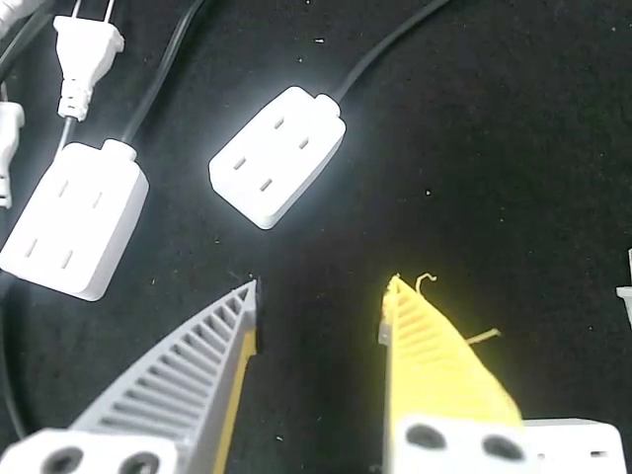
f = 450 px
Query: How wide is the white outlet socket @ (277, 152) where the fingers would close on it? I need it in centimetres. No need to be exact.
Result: 3 cm
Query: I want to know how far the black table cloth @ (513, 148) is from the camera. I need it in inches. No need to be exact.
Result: 8 in
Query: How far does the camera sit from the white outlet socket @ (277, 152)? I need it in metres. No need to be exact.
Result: 0.16 m
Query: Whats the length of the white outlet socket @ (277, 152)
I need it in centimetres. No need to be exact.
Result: 6 cm
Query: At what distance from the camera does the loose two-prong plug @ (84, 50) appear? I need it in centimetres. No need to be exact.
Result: 17 cm
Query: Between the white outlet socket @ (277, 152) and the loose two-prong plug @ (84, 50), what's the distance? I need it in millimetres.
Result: 88 mm
